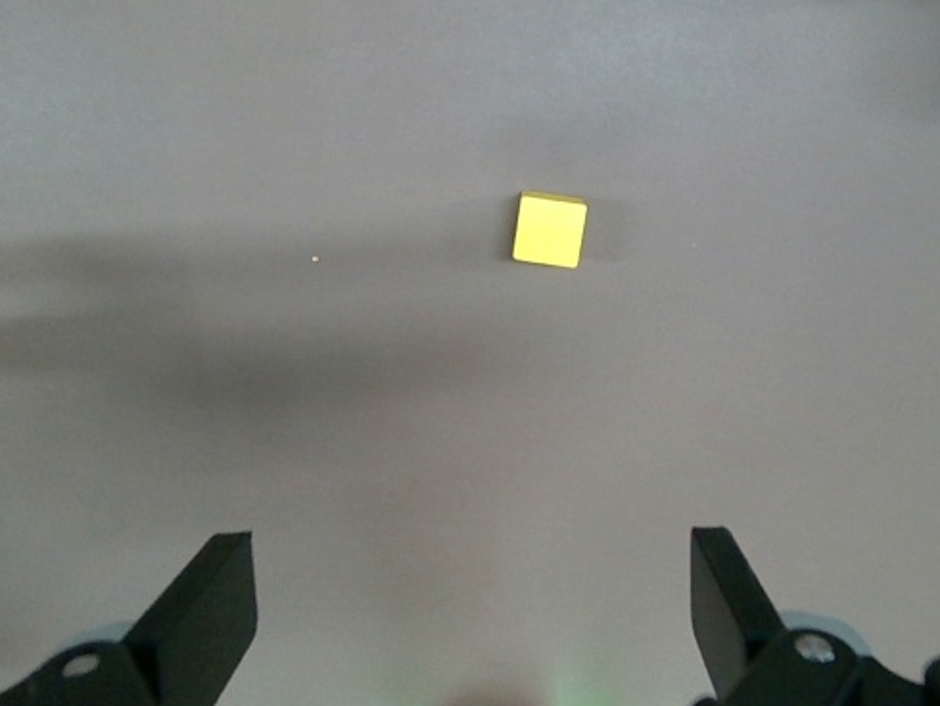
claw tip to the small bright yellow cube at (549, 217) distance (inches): 16
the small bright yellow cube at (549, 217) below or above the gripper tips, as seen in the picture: above
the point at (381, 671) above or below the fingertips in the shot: below
